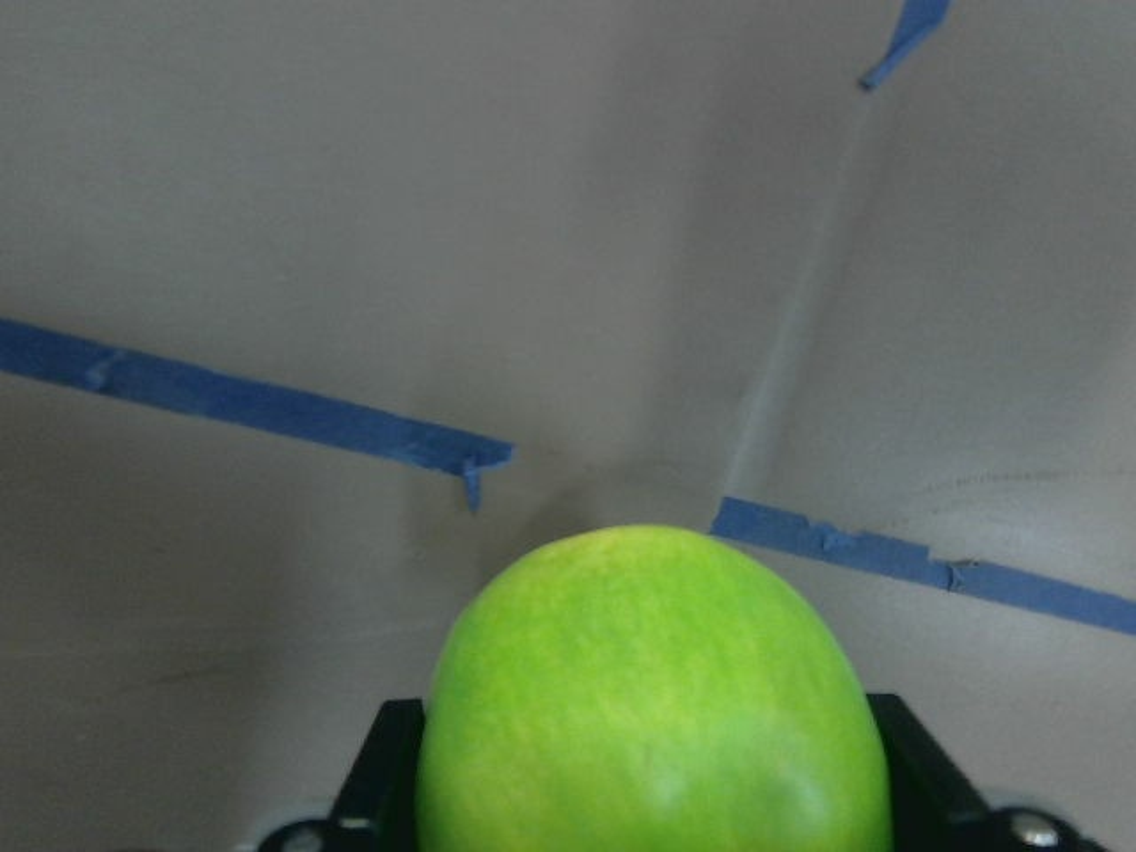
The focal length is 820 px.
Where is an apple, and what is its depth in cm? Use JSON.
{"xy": [641, 693], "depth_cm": 12.8}
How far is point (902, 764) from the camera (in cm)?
12.7
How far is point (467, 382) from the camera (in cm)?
17.3
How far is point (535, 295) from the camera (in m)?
0.171
